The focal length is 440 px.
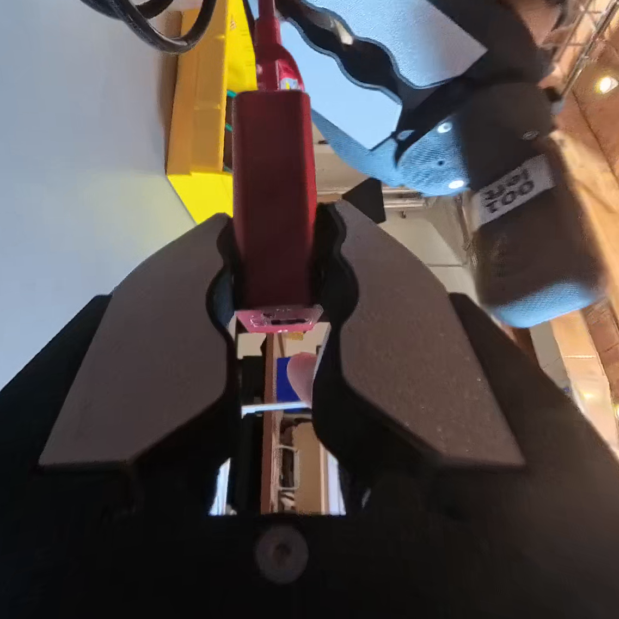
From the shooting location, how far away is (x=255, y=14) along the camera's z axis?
14.3 centimetres

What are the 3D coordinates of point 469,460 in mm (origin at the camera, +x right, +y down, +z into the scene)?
(22, 21, 68)

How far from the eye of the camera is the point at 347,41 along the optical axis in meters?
0.170

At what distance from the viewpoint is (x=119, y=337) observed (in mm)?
82

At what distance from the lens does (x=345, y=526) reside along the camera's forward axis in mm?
56

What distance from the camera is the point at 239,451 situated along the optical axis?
179.0cm

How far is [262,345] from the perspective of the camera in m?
1.999

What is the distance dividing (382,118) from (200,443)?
0.546 ft

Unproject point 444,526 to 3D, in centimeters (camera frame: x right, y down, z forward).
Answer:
(1.6, 2.5, 5.8)

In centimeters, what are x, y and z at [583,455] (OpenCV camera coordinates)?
(3.9, 2.0, 7.0)

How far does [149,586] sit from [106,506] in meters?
0.014

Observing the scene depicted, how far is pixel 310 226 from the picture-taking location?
11.3cm

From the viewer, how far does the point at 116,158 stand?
263mm

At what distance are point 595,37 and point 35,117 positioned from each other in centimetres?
429.0

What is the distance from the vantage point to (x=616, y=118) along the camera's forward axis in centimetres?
367.1
